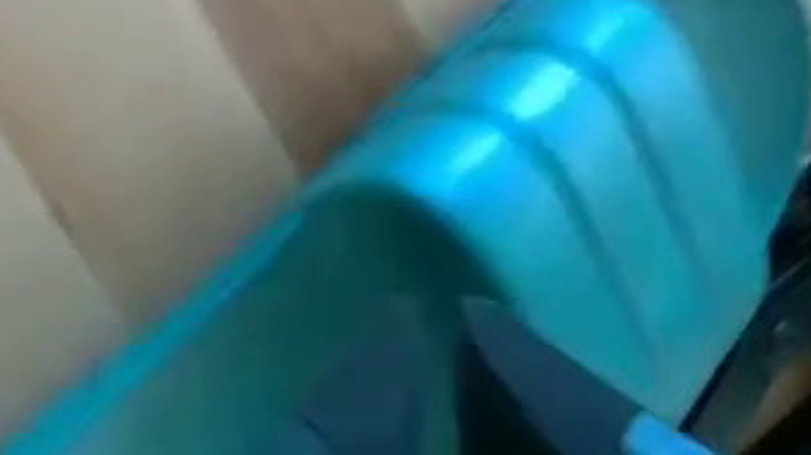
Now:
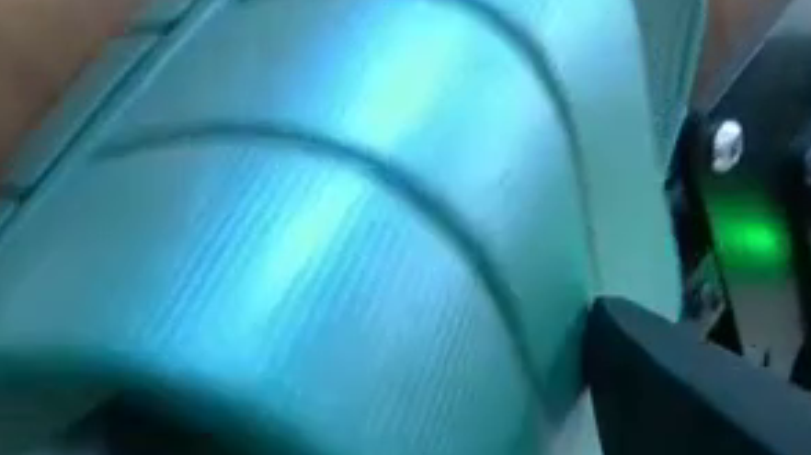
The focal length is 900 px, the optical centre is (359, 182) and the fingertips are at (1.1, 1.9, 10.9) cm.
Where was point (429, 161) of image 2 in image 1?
[548, 134]
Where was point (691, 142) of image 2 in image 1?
out of view
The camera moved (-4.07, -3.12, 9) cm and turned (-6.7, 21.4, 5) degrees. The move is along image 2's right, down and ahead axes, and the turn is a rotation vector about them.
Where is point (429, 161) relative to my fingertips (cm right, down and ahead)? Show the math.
In image 1: (548, 134)
Lens distortion: small
With the camera's turn undone = (548, 134) rotated by (6.7, -21.4, -5) degrees = (198, 25)
Shift in x = 198 - 429 = -231 px
Pixels from centre = 198 - 359 = -161 px
Depth = (focal length * move right - pixels from centre * move ahead) / shift = (900 * (-4.07) - (-161) * 9) / (-231) = (-3663 - (-1449)) / (-231) = -2214 / (-231) = 9.6 cm
Right of the camera = (x - centre x) * depth / focal length = (429 - 359) * 9.6 / 900 = 0.7 cm
Down from the camera = (y - centre y) * depth / focal length = (161 - 182) * 9.6 / 900 = -0.2 cm
Offset = (right, down, depth) - fingertips = (0.7, -0.2, 9.6) - (1.1, 1.9, 10.9) = (-0.4, -2.1, -1.3) cm
Between the fingers? no
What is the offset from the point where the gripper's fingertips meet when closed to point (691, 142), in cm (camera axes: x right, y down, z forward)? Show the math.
In image 1: out of view, so can't triangulate
Depth by eye ~ 18.0 cm
Right of the camera = (x - centre x) * depth / focal length = (691 - 359) * 18.0 / 900 = 6.6 cm
Down from the camera = (y - centre y) * depth / focal length = (142 - 182) * 18.0 / 900 = -0.8 cm
Offset = (right, down, depth) - fingertips = (6.6, -0.8, 18.0) - (1.1, 1.9, 10.9) = (5.5, -2.7, 7.1) cm
Between the fingers? no
